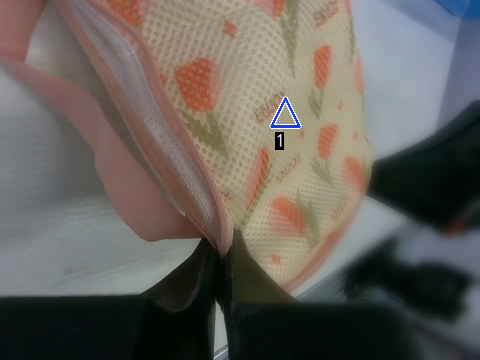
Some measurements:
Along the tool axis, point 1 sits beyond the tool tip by 5 cm.
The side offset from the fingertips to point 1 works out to 3 cm right.
